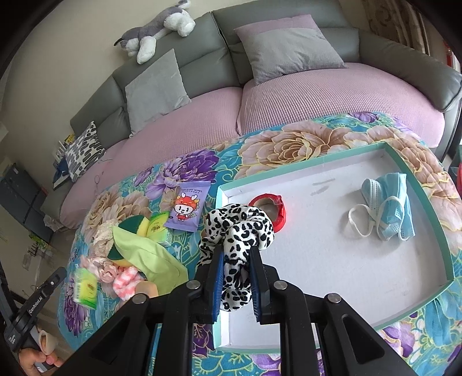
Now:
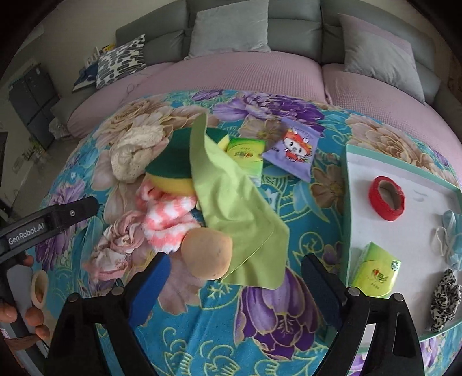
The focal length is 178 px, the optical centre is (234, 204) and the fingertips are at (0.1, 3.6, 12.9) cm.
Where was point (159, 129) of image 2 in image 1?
[114, 223]
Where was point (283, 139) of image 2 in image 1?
[174, 207]
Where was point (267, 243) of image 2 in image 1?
[177, 281]
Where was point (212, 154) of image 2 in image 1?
[127, 241]
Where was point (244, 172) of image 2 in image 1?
[155, 242]
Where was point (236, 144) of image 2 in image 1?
[153, 221]
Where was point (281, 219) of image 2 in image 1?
[182, 264]
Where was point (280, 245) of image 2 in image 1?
[183, 280]
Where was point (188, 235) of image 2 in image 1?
[136, 287]
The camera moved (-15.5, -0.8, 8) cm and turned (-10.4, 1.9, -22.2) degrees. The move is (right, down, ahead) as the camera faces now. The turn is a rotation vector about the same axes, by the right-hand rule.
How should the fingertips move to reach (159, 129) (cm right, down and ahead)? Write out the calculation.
Match in image 1: (114, 223)
Lens distortion: too large to triangulate
Depth by eye ≈ 24.7 cm
Right of the camera ≈ -11.9 cm
Down from the camera ≈ -12.0 cm
From the fingertips = (right, down, depth) − fingertips = (-11.9, -12.0, 24.7) − (0.1, 3.6, 12.9) = (-12.0, -15.6, 11.8) cm
Is that point where the fingertips would close? no
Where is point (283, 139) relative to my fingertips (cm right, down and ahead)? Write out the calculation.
Match in image 1: (174, 207)
Lens distortion: too large to triangulate
Depth by eye ≈ 19.9 cm
Right of the camera ≈ 5.9 cm
Down from the camera ≈ -7.9 cm
From the fingertips = (right, down, depth) − fingertips = (5.9, -7.9, 19.9) − (0.1, 3.6, 12.9) = (5.8, -11.5, 7.0) cm
Is that point where the fingertips would close? no
